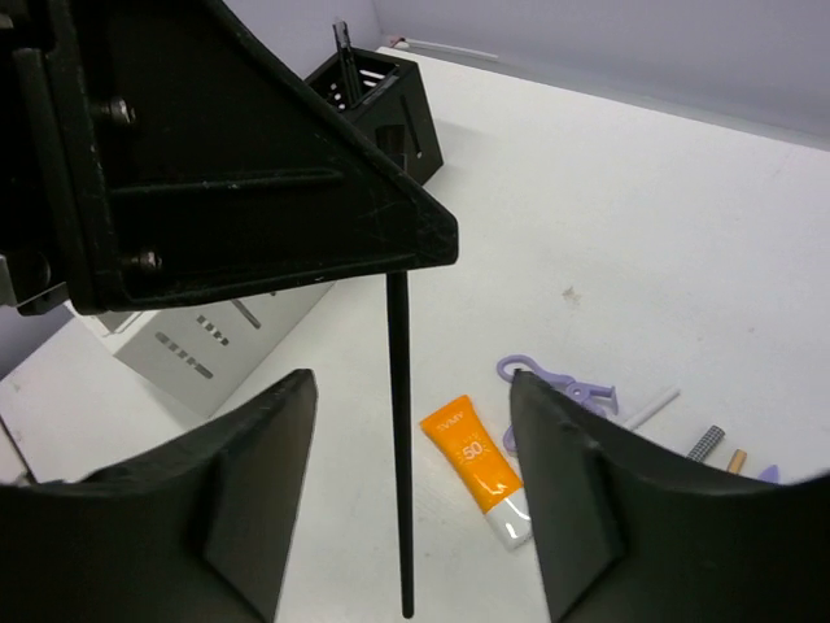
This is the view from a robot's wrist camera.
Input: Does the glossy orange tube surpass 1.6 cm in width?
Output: Yep.
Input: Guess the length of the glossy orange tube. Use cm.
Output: I'd guess 11.5 cm.
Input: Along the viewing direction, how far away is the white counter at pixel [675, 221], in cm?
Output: Approximately 46.7 cm.
